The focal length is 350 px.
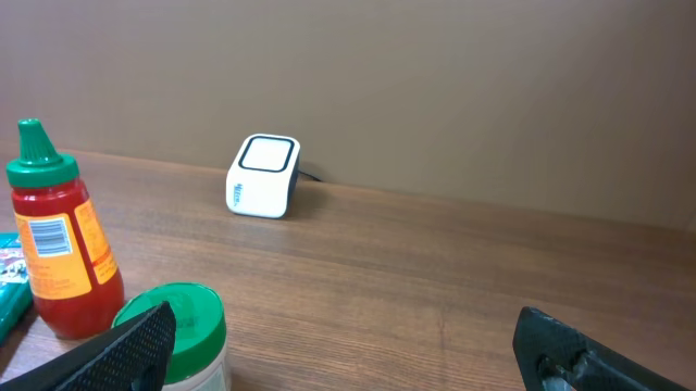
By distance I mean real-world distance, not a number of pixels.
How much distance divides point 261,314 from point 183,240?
16.9cm

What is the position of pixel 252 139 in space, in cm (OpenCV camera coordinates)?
(-14.5, -8.6, 55.5)

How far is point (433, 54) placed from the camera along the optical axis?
53.5 cm

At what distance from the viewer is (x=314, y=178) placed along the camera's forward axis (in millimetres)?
645

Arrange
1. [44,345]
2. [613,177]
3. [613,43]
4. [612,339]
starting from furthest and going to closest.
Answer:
1. [613,177]
2. [613,43]
3. [612,339]
4. [44,345]

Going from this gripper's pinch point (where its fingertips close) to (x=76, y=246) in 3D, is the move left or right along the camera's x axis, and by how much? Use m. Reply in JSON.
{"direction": "left", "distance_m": 0.204}

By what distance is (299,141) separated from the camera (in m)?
0.619

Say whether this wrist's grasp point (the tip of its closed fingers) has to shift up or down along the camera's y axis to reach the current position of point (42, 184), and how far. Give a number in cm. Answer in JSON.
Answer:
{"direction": "up", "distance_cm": 4.2}

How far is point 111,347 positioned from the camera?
7.0cm

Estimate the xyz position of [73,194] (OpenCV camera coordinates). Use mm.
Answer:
(-202, 1, 260)

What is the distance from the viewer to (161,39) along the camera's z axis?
22.60 inches

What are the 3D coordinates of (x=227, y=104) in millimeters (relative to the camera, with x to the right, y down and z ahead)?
(-201, -154, 606)

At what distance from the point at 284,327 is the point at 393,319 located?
0.107 m

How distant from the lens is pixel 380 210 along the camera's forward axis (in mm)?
565

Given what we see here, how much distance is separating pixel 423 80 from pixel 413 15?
0.095 metres

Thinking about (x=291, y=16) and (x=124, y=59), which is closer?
(x=291, y=16)

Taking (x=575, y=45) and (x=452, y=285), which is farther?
(x=575, y=45)

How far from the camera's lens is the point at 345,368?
29.4cm

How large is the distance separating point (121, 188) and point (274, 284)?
1.119 ft

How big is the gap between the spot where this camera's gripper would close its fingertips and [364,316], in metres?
0.271

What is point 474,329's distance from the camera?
0.348m

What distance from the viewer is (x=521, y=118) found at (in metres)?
0.558

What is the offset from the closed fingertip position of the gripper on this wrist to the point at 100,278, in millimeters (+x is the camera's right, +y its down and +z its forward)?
(-199, 34, 190)

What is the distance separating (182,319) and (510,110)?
1.767ft

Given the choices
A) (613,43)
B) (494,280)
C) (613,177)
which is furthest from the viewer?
(613,177)

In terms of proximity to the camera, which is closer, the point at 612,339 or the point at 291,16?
the point at 612,339

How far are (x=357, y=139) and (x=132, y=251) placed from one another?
14.56 inches
